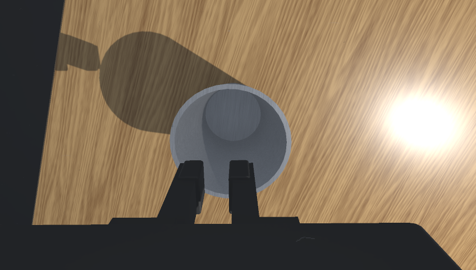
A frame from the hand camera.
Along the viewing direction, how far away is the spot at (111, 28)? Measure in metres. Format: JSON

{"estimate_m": 0.241}

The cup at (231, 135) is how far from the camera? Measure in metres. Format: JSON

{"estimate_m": 0.265}

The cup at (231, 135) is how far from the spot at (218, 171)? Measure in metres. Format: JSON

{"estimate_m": 0.051}

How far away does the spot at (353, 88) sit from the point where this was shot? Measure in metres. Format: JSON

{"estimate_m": 0.255}

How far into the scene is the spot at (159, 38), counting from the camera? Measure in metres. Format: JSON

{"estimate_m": 0.243}

